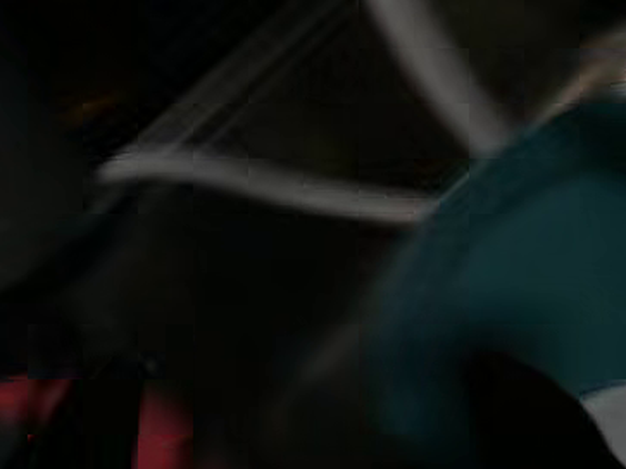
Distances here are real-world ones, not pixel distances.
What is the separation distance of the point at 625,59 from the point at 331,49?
263mm

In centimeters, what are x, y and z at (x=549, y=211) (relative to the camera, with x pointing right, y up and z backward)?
(10.5, 1.0, -32.4)

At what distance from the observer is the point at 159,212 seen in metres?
0.346

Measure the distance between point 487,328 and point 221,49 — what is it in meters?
0.205

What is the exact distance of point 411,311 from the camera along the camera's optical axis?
324mm

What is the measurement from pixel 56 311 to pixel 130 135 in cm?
10.8

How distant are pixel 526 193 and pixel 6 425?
9.11 inches

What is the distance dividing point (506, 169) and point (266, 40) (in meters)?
0.163

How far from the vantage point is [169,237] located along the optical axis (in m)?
0.350

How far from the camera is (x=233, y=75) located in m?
0.385

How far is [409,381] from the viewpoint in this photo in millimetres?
329

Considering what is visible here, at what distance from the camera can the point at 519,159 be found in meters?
0.303

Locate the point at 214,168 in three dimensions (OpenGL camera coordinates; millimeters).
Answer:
(-51, 34, -359)

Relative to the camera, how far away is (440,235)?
1.023ft

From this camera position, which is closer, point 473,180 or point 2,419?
point 2,419

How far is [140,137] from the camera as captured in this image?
362mm

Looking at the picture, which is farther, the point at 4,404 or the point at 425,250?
the point at 425,250

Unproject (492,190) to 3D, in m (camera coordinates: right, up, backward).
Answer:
(0.076, 0.018, -0.309)

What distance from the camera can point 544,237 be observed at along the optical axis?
1.085 ft
